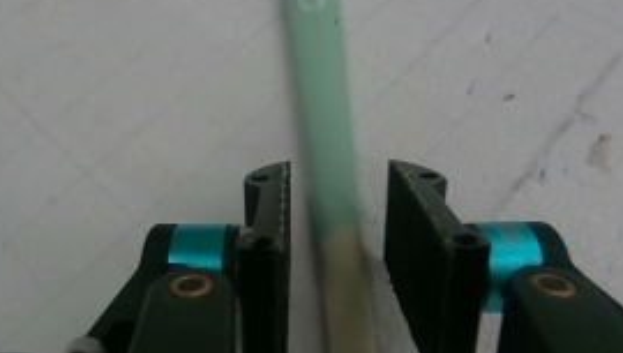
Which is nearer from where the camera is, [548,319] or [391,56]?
[548,319]

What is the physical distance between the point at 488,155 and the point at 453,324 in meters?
0.061

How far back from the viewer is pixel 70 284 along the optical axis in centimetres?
10.6

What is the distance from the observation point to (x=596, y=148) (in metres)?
0.124

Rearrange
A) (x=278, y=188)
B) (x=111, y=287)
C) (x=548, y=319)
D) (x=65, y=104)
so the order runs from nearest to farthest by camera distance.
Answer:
1. (x=548, y=319)
2. (x=278, y=188)
3. (x=111, y=287)
4. (x=65, y=104)

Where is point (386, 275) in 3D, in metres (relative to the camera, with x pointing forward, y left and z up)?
(0.108, -0.016, -0.021)

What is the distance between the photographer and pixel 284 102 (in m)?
0.129

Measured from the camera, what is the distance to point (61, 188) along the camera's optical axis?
116 mm

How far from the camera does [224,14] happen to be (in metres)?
0.143

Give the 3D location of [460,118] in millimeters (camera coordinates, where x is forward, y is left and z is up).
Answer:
(128, -37, 14)

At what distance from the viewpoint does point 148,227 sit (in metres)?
0.112

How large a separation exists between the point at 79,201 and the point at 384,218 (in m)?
0.071

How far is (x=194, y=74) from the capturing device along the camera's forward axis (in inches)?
5.22

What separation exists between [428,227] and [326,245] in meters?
0.037

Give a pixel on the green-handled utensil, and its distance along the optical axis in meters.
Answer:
(321, 84), 0.129 meters

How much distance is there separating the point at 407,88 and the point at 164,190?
0.066 m

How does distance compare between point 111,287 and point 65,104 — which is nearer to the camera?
point 111,287

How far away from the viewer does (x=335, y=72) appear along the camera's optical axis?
0.131 metres
